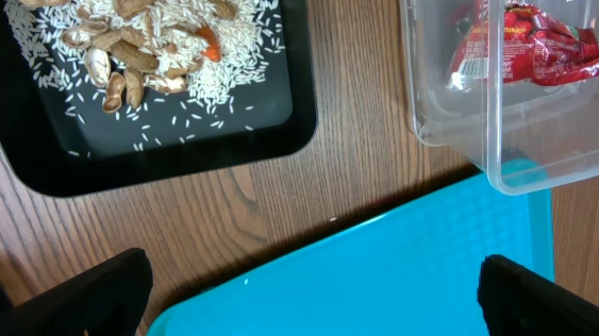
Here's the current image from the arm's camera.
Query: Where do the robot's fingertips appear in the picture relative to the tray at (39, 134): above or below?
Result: below
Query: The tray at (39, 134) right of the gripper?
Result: no
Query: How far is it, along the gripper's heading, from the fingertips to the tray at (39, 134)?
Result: 13.4 cm
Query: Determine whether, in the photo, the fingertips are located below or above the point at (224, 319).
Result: above
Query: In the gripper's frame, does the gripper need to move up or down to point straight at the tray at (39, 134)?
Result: down
